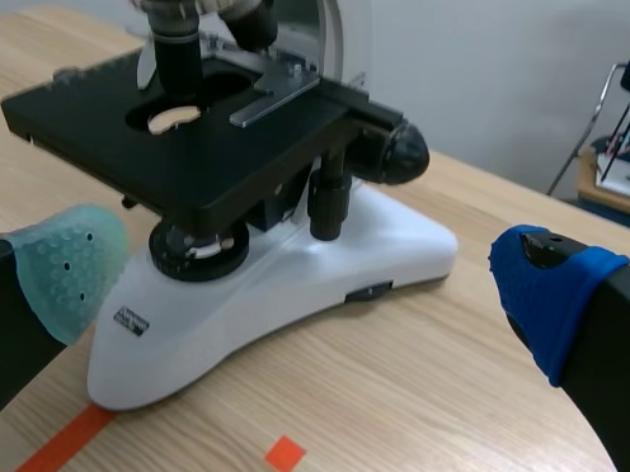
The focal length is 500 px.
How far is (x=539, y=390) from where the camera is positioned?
0.36 metres

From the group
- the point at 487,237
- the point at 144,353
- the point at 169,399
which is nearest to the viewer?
the point at 144,353

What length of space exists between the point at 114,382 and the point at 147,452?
4.8 cm

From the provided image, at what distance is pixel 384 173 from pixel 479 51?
1083 mm

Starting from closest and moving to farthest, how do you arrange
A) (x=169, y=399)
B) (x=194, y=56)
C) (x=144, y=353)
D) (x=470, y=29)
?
(x=194, y=56), (x=144, y=353), (x=169, y=399), (x=470, y=29)

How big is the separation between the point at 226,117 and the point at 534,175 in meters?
1.40

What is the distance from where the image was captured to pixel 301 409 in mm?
340

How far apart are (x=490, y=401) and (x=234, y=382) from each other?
184mm

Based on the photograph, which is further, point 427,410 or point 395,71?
point 395,71

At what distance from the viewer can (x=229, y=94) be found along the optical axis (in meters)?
0.29

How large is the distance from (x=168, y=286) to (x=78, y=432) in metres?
0.11

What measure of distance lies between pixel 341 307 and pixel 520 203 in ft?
0.84

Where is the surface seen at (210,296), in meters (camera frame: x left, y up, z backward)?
(0.066, -0.038, -0.319)

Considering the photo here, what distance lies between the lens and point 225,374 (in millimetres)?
356

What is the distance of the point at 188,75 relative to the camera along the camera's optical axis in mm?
256

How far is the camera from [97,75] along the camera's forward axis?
0.28 metres

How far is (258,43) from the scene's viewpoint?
0.27m

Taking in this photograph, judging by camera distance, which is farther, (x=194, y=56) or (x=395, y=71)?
(x=395, y=71)

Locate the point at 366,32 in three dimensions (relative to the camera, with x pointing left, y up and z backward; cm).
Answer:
(-3.2, 12.8, -30.7)

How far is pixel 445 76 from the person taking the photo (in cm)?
132.3

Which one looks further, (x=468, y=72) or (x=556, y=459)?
(x=468, y=72)

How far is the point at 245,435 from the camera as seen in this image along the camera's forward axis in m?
0.32

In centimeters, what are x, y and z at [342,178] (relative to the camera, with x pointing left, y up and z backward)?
(-1.7, 3.6, -31.0)
